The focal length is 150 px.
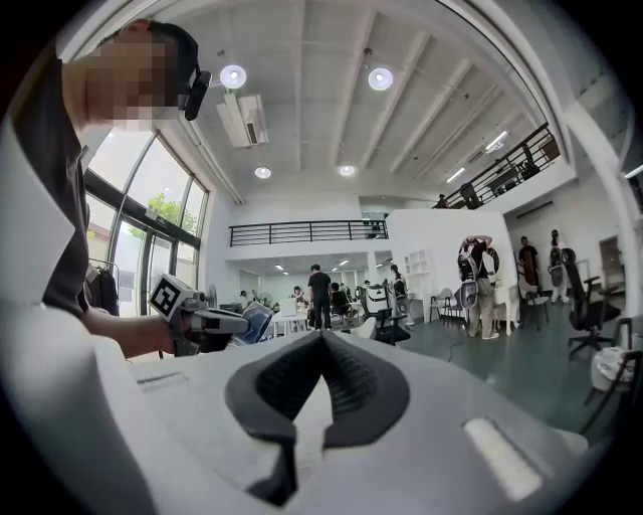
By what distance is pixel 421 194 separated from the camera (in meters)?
6.617

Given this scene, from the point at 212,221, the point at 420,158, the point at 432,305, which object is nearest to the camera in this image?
the point at 432,305

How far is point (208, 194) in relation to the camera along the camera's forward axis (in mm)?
4226

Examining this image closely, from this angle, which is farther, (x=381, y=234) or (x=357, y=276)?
(x=357, y=276)

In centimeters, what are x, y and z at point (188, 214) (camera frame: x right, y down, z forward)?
(-394.8, -122.6, 352.4)

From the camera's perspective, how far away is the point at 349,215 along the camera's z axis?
19.665ft

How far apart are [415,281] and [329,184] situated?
502.5 cm

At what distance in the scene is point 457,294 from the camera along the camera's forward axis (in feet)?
8.938

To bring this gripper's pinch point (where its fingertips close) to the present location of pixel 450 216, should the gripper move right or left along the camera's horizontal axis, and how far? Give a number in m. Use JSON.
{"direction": "right", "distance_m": 3.112}

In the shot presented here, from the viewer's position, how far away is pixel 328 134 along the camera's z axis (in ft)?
15.267

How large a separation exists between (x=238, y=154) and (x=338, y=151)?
385.3 cm

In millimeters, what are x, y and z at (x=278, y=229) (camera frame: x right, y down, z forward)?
(-1641, -1000, 5555)

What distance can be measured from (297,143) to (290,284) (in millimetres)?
6650

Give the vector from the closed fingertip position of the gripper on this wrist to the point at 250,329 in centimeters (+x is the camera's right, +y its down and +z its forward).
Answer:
(-13.1, 8.9, 15.4)

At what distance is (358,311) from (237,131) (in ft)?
20.723

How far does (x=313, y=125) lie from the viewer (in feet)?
13.934

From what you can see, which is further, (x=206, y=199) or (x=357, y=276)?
(x=357, y=276)

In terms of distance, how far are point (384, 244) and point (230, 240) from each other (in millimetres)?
5981

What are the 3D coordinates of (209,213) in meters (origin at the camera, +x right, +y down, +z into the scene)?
(-3.598, -1.359, 4.089)

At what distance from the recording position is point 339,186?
619.4cm

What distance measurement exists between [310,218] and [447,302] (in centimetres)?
514.6

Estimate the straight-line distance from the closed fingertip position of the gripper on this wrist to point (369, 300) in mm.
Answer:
5023

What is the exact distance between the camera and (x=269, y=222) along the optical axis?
219.05 inches

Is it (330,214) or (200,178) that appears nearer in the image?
(200,178)

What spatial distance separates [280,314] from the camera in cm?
236.6

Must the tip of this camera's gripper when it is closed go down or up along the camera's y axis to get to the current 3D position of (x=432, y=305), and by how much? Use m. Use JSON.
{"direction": "down", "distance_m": 1.194}

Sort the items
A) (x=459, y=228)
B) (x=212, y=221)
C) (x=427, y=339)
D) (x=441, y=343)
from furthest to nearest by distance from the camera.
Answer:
1. (x=212, y=221)
2. (x=459, y=228)
3. (x=427, y=339)
4. (x=441, y=343)
